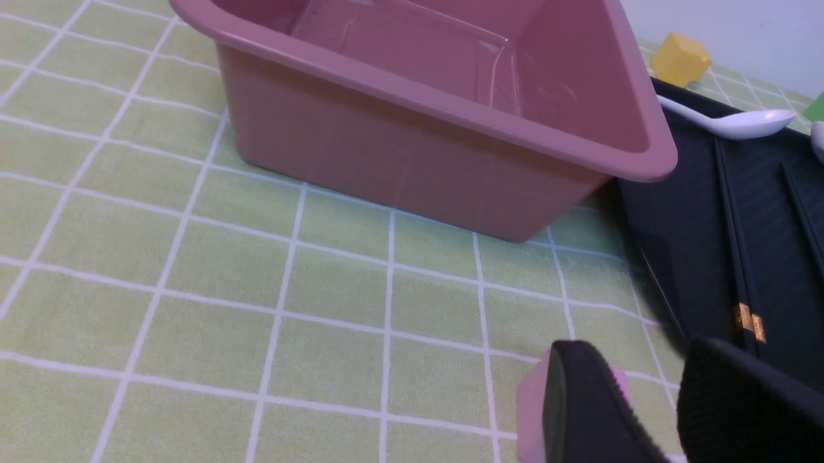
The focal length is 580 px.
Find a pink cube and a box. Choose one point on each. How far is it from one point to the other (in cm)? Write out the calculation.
Pink cube: pixel (532, 406), depth ≈ 24.0 cm
Box: pixel (419, 148), depth ≈ 26.4 cm
Offset in the image plane ≈ 11.9 cm
Depth offset = 26.4 − 24.0 = 2.4 cm
Total distance = √(offset in the image plane² + depth offset²) = √(11.9² + 2.4²) = 12.1 cm
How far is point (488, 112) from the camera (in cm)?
23.7
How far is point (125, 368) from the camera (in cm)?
21.1
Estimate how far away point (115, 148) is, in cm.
27.7
